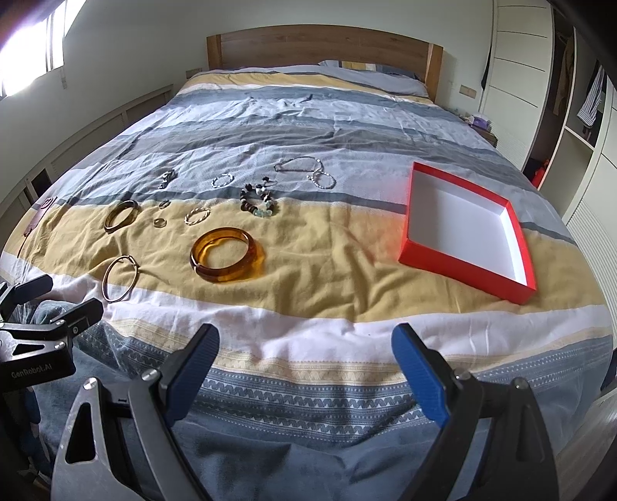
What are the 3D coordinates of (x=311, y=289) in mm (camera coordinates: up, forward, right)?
(-30, 236, 6)

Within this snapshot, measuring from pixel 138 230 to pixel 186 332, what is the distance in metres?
0.196

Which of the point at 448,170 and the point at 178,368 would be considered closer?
the point at 178,368

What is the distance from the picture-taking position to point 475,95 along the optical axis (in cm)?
127.7

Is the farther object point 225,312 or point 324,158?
point 324,158

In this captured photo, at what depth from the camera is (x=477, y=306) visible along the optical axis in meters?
0.219

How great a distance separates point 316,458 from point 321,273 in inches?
7.00

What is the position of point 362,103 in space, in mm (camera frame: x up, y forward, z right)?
(677, 845, 247)

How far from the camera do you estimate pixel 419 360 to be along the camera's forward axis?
79mm

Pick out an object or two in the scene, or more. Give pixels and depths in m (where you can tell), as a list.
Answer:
- empty red box (469, 227): 0.309 m
- dark olive bangle (122, 215)
- silver chain (305, 170)
- beaded bracelet (259, 202)
- white wardrobe (540, 77)
- thin silver bangle (120, 278)

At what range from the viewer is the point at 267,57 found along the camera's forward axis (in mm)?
1311

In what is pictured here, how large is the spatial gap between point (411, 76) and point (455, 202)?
1.614 m

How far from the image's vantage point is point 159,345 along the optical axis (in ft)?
0.562

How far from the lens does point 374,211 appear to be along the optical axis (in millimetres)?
321

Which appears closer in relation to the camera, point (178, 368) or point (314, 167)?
point (178, 368)

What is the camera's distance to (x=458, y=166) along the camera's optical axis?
440mm

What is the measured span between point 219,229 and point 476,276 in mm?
311

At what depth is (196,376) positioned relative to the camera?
78 millimetres
